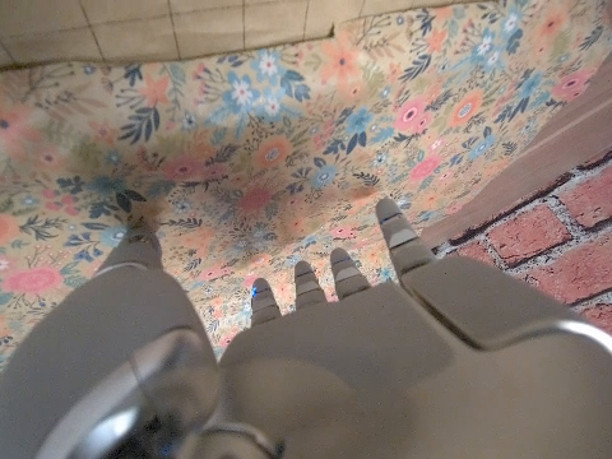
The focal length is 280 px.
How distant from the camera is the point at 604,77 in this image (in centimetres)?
26.7

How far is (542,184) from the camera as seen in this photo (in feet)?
1.516

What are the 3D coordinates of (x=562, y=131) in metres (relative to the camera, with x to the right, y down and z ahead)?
(0.255, -0.090, 0.329)

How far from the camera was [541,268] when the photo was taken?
449 mm

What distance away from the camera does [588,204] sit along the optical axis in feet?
1.474

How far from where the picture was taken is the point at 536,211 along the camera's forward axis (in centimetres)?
46.8

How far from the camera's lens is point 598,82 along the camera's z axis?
0.888 ft

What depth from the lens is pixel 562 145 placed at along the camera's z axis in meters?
0.366

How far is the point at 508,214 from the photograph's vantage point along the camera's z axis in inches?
18.80

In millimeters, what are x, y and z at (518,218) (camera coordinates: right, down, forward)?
(311, -14, 473)

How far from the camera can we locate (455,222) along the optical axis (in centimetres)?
43.1
